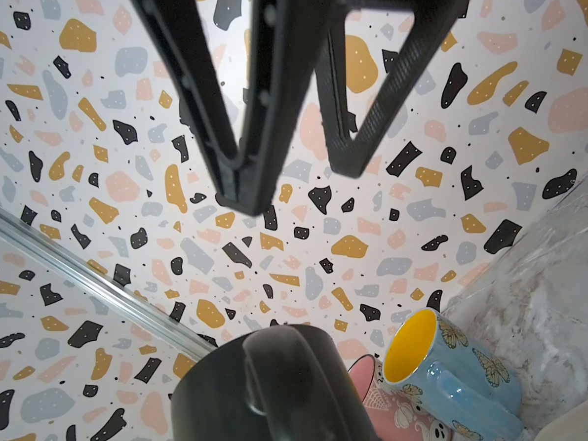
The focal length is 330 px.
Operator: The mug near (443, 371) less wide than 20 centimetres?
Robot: yes
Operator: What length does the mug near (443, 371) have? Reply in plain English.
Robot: That's around 14.6 centimetres.
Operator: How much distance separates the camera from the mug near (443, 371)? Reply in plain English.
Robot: It's 28.3 centimetres away.
